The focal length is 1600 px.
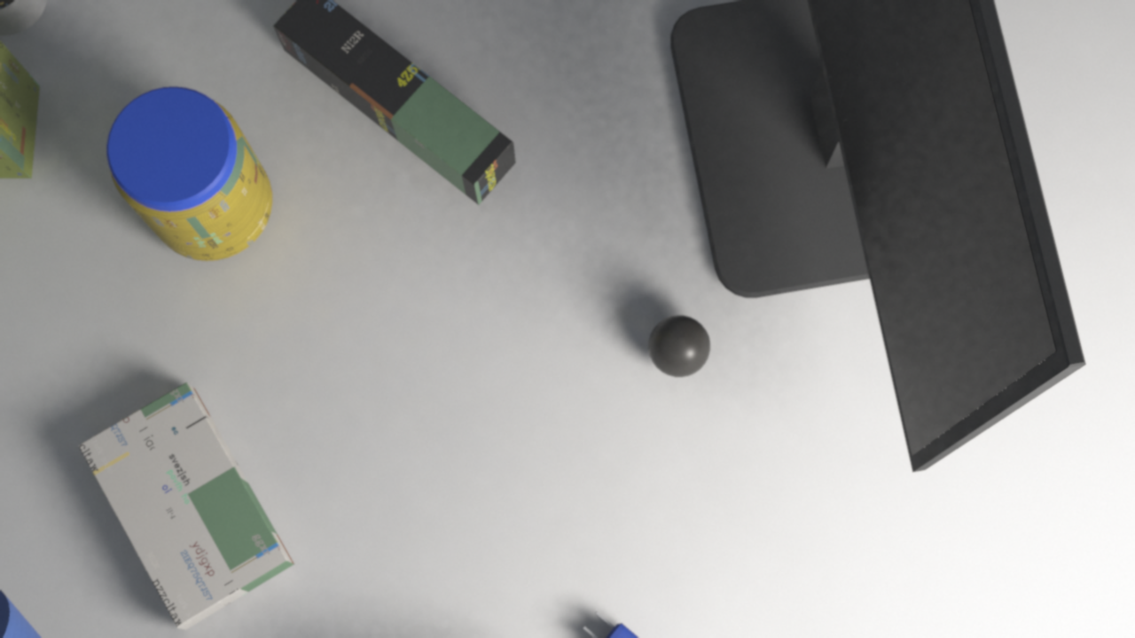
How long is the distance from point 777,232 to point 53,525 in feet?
1.760

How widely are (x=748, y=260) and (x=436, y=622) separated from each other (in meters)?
0.328

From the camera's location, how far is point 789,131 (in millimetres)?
1137

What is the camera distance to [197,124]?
101.9cm

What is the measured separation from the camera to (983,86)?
0.718m

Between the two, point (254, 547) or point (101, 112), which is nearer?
point (254, 547)

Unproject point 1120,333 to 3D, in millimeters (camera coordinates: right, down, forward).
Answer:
(385, 10, 1111)

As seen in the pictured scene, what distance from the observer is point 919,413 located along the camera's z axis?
0.938 metres

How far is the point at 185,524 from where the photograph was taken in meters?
1.058

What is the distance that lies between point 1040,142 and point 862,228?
0.220 metres

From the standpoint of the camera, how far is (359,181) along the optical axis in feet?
3.742

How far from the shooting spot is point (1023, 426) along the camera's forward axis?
1.097 meters

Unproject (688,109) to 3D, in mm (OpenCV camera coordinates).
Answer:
(86, -150, 1141)

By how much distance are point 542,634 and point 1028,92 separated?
0.519m

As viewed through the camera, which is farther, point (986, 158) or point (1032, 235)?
point (986, 158)

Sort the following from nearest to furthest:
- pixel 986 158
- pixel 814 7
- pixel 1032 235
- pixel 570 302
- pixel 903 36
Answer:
1. pixel 1032 235
2. pixel 986 158
3. pixel 903 36
4. pixel 814 7
5. pixel 570 302

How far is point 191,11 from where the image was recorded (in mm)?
1172
